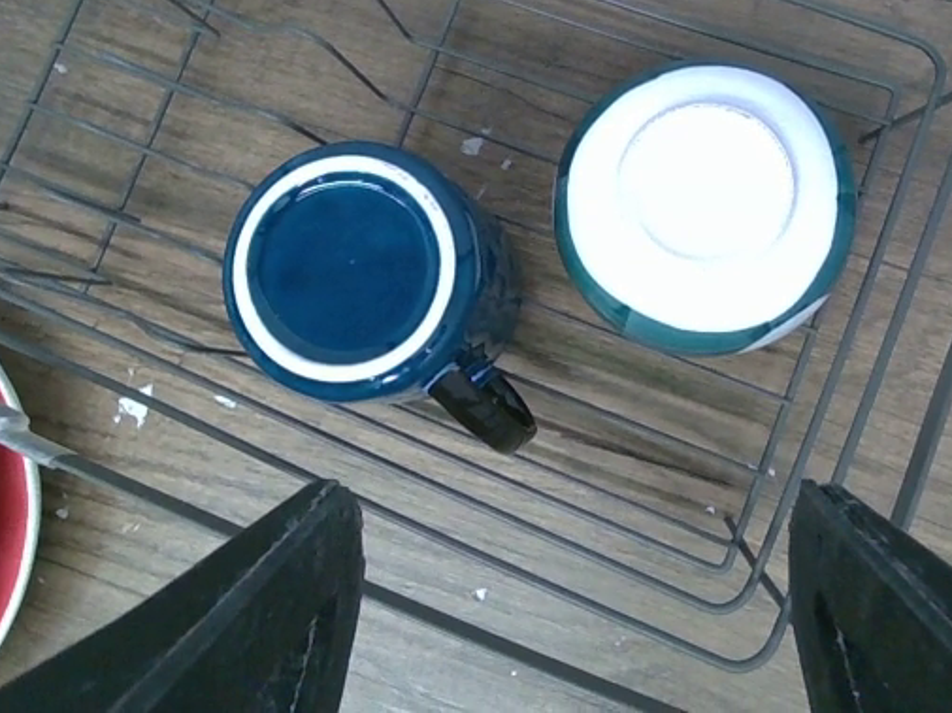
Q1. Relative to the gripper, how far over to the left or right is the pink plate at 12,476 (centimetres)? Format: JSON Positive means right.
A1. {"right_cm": -23.3}

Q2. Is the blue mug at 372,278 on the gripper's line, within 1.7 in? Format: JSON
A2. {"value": false}

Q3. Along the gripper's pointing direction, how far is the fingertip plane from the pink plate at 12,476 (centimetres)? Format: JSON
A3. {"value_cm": 16.1}

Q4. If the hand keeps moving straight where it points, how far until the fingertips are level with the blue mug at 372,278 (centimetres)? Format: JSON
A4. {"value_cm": 12.9}

